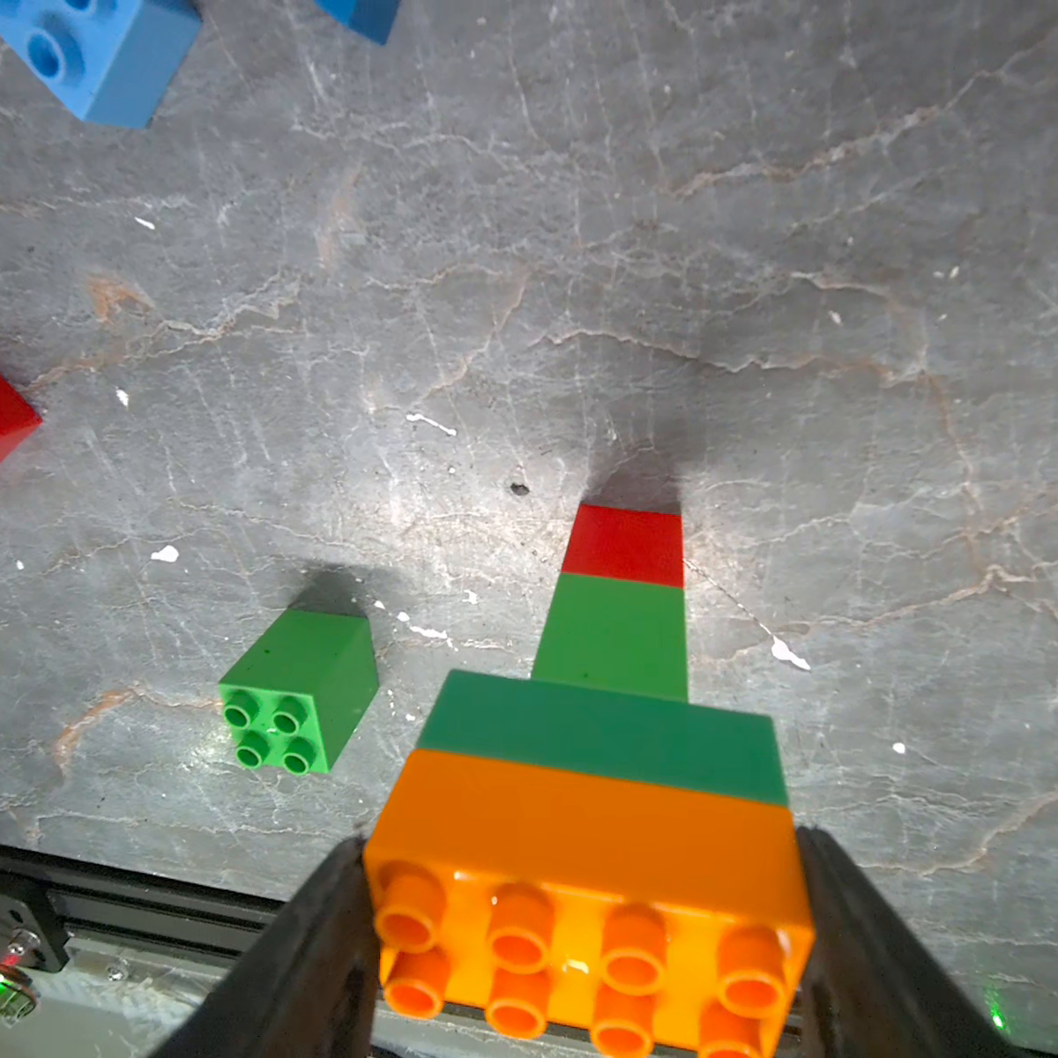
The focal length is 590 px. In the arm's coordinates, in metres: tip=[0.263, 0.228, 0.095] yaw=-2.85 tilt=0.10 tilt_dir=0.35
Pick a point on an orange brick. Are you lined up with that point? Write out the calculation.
Orange brick: pixel (585, 825)
Going straight down, the gripper lands at: (589, 865)
Gap right in the image ~ 0.000 m
Gap up in the image ~ 0.010 m
Image right, in the arm's axes = (cos(yaw), sin(yaw)) = (cos(-2.85), sin(-2.85)) = (-0.958, -0.287)
Image up, in the arm's axes = (-sin(yaw), cos(yaw)) = (0.287, -0.958)
Move = gap right * image right + gap up * image up = 0.000 * (-0.958, -0.287) + 0.010 * (0.287, -0.958) = (0.003, -0.010) m
Goal = tip + move = (0.263, 0.228) + (0.003, -0.010) = (0.266, 0.218) m
Length of the move = sqrt(0.003**2 + (-0.010)**2) = 0.010 m
Lined up (within 0.02 m)? 0.010 < 0.02, so yes
